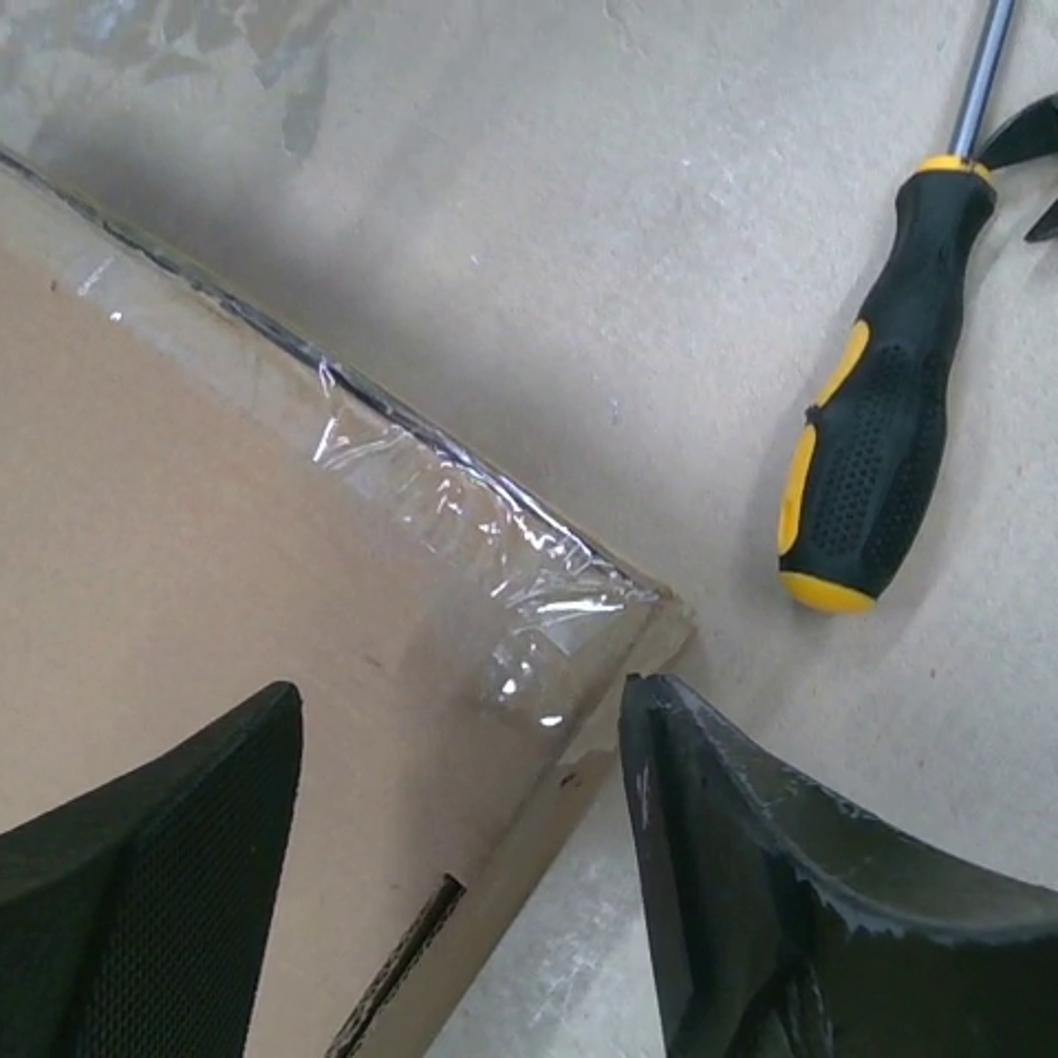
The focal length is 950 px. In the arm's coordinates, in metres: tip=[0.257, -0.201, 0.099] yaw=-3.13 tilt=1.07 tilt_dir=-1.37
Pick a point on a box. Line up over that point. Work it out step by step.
Box: pixel (7, 505)
Going straight down, the gripper lands at: (526, 697)
Gap right in the image ≈ -0.122 m
Gap up in the image ≈ 0.042 m
Image right, in the arm's axes = (cos(yaw), sin(yaw)) = (cos(-3.13), sin(-3.13)) = (-1.000, -0.012)
Image up, in the arm's axes = (-sin(yaw), cos(yaw)) = (0.012, -1.000)
Move = gap right * image right + gap up * image up = -0.122 * (-1.000, -0.012) + 0.042 * (0.012, -1.000) = (0.123, -0.041) m
New position = tip + move = (0.257, -0.201) + (0.123, -0.041) = (0.380, -0.242) m
Length of the move = sqrt(0.123^2 + (-0.041)^2) = 0.130 m
Lined up to begin with (within 0.02 m)? 0.130 >= 0.02, so no
